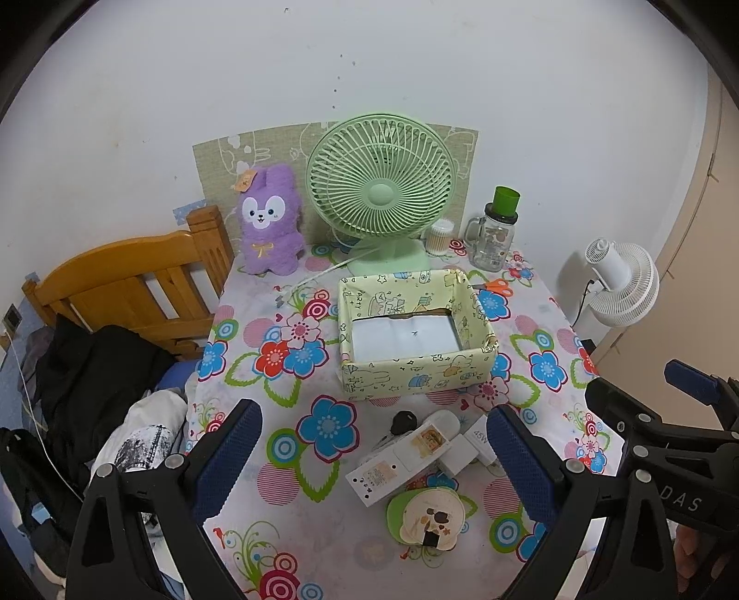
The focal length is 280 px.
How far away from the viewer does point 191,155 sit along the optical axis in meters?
0.42

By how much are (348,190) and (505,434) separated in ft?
1.17

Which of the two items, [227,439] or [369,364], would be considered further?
[369,364]

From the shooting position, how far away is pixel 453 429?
1.123 ft

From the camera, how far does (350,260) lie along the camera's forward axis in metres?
0.57

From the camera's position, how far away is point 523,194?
0.60 metres

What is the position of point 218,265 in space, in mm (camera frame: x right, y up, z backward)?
(-358, 132, -583)

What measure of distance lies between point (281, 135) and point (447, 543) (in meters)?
0.70

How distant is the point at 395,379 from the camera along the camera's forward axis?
34.4 cm

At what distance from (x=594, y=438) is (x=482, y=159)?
23.62 inches

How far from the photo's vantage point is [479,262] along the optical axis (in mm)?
585

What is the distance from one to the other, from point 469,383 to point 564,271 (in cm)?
74.3

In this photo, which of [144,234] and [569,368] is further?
[144,234]

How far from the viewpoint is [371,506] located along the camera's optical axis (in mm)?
291

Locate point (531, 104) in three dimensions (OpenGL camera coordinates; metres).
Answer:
(0.353, 0.483, -0.411)

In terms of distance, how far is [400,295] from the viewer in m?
0.44

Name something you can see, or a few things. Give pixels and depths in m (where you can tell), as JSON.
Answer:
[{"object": "purple plush", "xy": [270, 222], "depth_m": 0.491}, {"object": "green fan", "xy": [381, 194], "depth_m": 0.356}, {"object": "black plug", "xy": [404, 421], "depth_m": 0.365}, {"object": "round cream-and-green case", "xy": [432, 512], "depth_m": 0.270}, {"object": "white power strip", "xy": [392, 466], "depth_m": 0.282}, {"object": "glass mug jar", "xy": [494, 231]}]

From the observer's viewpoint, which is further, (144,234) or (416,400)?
(144,234)
